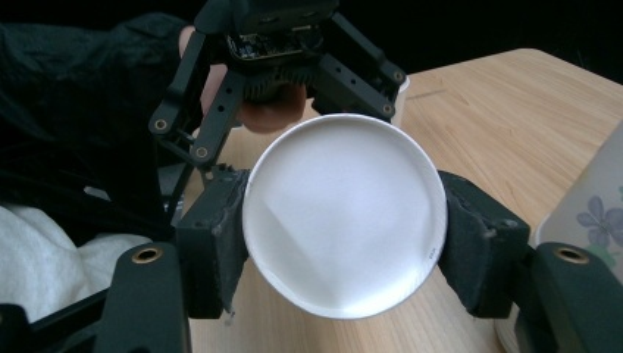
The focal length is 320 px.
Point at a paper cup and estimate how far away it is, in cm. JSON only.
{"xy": [344, 212], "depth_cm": 9.1}
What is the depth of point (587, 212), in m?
0.14
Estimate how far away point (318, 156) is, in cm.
9.1
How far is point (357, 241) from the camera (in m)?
0.09
